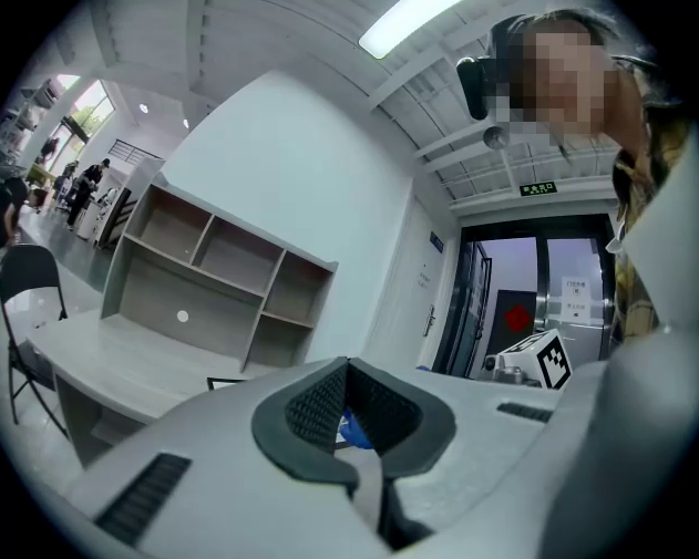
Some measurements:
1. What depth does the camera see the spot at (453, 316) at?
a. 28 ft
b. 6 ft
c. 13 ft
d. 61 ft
b. 6 ft
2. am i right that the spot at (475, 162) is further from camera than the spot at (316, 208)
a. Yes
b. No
a. Yes
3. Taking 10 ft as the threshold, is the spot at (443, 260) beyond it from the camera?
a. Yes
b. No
b. No
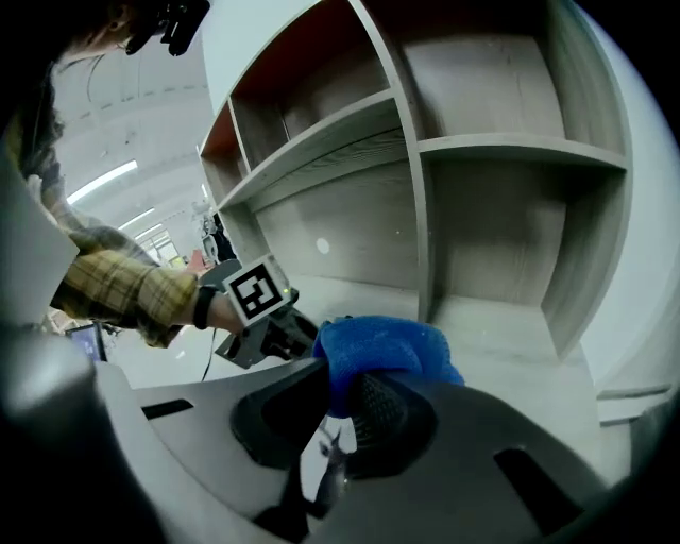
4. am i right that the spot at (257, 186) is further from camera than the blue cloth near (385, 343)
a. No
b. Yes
b. Yes
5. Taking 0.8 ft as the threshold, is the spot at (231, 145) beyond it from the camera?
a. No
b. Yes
b. Yes
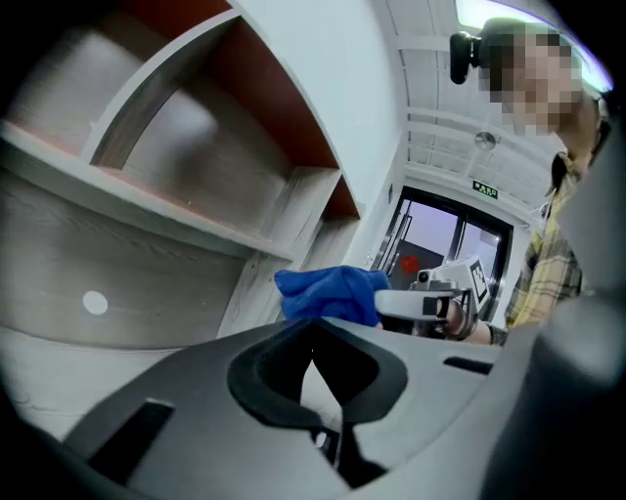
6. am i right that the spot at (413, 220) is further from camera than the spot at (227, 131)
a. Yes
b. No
a. Yes
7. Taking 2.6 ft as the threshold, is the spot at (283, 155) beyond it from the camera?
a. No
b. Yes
a. No
